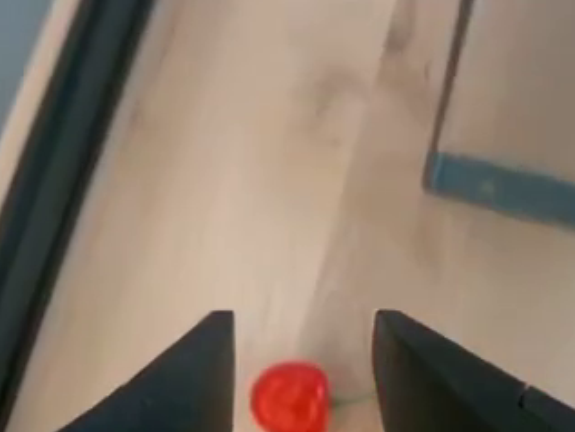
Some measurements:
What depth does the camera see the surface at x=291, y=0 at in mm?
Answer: 222mm
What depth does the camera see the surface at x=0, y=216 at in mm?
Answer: 205mm
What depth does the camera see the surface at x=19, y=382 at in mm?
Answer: 199mm
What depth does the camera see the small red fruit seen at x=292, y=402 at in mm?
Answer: 177mm
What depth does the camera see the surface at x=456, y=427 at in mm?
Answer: 73mm
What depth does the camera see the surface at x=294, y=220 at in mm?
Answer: 202mm
